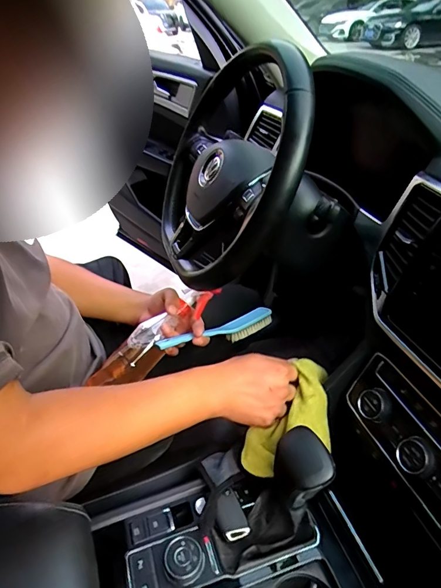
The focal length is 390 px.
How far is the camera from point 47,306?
56.8 cm

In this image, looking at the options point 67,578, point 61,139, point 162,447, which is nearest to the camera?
point 67,578

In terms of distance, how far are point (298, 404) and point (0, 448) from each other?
0.35 metres

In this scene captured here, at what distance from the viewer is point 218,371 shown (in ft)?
1.70

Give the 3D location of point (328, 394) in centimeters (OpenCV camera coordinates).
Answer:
(14.5, 13.6, 52.8)

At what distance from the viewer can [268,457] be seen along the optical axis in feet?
1.71

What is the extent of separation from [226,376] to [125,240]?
1.70 metres

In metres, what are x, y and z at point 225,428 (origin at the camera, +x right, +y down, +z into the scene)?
(0.009, 0.238, 0.696)

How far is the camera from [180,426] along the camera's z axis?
0.47 metres

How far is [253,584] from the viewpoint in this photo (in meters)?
0.46

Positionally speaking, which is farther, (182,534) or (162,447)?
(162,447)

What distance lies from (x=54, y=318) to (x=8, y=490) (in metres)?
0.26

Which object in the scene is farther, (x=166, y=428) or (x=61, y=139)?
(x=61, y=139)

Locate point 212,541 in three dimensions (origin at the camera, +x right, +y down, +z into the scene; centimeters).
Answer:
(-1.0, 30.4, 48.2)

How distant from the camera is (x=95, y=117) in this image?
22.57 inches

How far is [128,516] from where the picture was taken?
51.7cm

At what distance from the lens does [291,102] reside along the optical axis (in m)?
0.45

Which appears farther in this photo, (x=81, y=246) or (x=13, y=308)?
(x=81, y=246)

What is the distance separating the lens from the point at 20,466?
0.37 m

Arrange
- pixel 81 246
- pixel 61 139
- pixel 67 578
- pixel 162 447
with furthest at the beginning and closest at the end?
1. pixel 81 246
2. pixel 162 447
3. pixel 61 139
4. pixel 67 578

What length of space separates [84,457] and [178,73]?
2.522 ft

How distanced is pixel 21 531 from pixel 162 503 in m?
0.18

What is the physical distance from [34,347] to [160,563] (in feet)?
1.03
